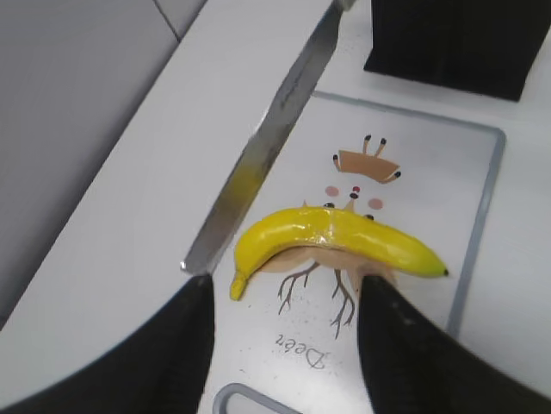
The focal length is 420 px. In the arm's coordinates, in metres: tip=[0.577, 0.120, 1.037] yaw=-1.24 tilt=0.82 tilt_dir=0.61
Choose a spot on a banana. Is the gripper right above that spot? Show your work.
Banana: pixel (336, 236)
Where the gripper would land: (368, 360)
Gap right in the picture ≈ -0.016 m
Gap up in the picture ≈ 0.095 m
Picture right, in the arm's axes = (cos(yaw), sin(yaw)) = (cos(-1.24), sin(-1.24)) = (0.325, -0.946)
Picture up, in the arm's axes = (-sin(yaw), cos(yaw)) = (0.946, 0.325)
Move = gap right * picture right + gap up * picture up = -0.016 * (0.325, -0.946) + 0.095 * (0.946, 0.325) = (0.085, 0.046) m
Target = tip + move = (0.577, 0.120) + (0.085, 0.046) = (0.662, 0.166) m
Distance to move = sqrt(0.085^2 + 0.046^2) = 0.097 m
Lined up (within 0.02 m)? 0.097 >= 0.02, so no
